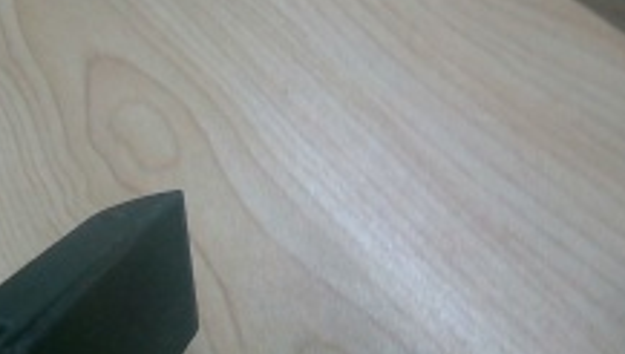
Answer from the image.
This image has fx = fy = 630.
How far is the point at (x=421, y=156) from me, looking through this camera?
13 centimeters.
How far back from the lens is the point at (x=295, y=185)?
13 centimeters.
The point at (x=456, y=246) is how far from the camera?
11 centimeters.
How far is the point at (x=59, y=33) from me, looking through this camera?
17 centimeters.
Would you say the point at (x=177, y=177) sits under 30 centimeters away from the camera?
Yes.
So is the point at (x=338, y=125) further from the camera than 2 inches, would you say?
Yes.
